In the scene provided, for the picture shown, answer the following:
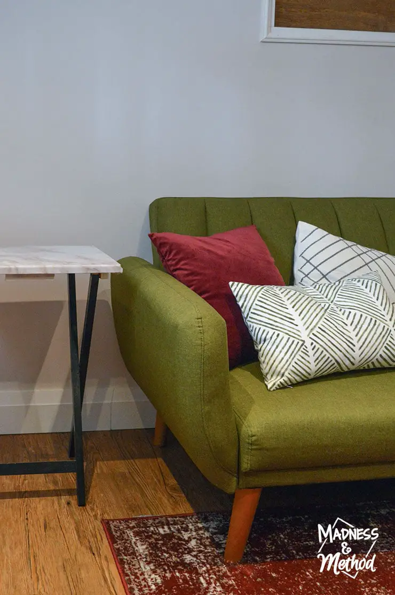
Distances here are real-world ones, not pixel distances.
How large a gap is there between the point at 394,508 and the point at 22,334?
133 cm

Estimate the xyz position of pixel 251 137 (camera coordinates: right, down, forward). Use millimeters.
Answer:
(194, -572, 2322)

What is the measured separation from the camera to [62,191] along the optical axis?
2.22m

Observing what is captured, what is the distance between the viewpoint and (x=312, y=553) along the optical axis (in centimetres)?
160

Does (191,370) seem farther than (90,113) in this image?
No

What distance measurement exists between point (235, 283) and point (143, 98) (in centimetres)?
86

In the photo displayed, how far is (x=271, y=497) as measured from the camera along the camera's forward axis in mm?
1877

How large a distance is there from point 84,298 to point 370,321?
3.42 feet

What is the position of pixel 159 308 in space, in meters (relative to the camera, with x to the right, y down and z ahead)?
(-0.09, 0.03, 1.58)

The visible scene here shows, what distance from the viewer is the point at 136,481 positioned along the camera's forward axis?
1.96 m

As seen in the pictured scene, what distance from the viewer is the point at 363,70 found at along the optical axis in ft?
7.73

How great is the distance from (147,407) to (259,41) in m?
1.36

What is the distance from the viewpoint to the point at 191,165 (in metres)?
2.30

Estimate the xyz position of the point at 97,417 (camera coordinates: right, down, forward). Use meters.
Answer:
(-0.36, 0.44, 2.35)

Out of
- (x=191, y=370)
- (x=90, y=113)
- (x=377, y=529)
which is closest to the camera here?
(x=191, y=370)

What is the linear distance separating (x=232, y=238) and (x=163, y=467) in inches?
30.0

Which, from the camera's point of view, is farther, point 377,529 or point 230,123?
point 230,123

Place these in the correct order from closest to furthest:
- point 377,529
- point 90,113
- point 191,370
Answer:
1. point 191,370
2. point 377,529
3. point 90,113

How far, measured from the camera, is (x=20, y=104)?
7.02 feet

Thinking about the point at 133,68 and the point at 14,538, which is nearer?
the point at 14,538

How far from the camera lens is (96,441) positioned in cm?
226

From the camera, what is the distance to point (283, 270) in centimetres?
209

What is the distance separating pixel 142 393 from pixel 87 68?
1.15 metres
